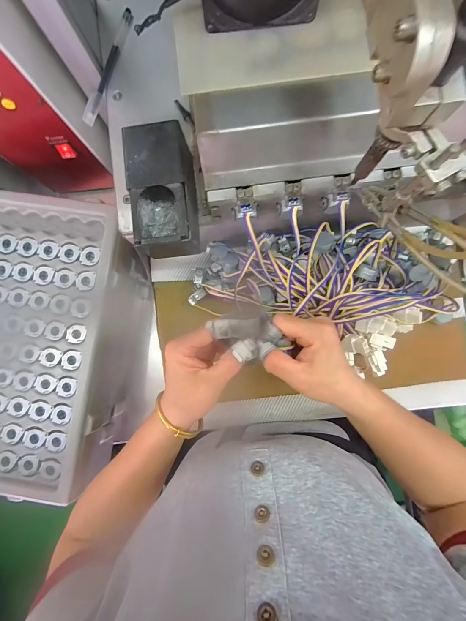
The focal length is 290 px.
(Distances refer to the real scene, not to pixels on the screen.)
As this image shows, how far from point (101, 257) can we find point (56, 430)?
23.8 centimetres

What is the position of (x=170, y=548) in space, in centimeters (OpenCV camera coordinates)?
(-4.6, 17.5, 21.0)

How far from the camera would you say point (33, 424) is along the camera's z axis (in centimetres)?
38.2

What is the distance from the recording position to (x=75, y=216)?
0.398 m

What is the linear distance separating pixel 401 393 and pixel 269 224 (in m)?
0.308

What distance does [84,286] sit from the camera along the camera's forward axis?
388mm

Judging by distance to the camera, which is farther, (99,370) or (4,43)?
(99,370)

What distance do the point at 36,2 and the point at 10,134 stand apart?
14.8cm

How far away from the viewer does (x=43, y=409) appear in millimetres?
381

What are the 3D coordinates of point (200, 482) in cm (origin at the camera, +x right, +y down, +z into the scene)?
(-2.8, 14.8, 24.6)

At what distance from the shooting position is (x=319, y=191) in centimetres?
26.9

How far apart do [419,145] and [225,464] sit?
0.271 metres

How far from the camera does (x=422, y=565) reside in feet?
0.569

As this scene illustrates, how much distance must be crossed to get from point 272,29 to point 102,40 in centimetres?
23.0

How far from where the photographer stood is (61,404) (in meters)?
0.383

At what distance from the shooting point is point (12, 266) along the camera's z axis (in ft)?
1.289

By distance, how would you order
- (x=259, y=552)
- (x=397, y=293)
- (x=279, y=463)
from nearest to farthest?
(x=259, y=552) < (x=279, y=463) < (x=397, y=293)

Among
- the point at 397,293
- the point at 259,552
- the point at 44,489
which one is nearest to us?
the point at 259,552

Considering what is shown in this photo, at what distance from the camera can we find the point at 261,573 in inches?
7.36

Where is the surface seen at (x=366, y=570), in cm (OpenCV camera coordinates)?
(8.4, 16.3, 17.9)

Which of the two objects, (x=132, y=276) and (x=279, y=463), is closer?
(x=279, y=463)

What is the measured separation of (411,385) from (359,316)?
16.7 centimetres

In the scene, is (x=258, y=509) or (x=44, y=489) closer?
(x=258, y=509)
